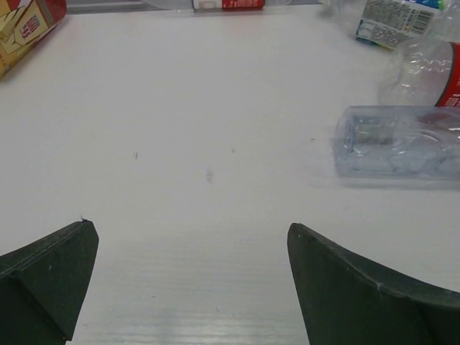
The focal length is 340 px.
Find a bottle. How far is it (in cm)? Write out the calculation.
Location: (412, 141)
Endpoints: (429, 175), (431, 108)
Span in the image = sqrt((431 - 429)^2 + (175 - 108)^2) = 67 px
True span ≈ 5.2 cm
Depth = focal length * true span / span in the image = 340 * 5.2 / 67 = 26.4 cm
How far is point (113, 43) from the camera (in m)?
0.41
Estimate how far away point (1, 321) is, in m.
0.08
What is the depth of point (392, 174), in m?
0.27
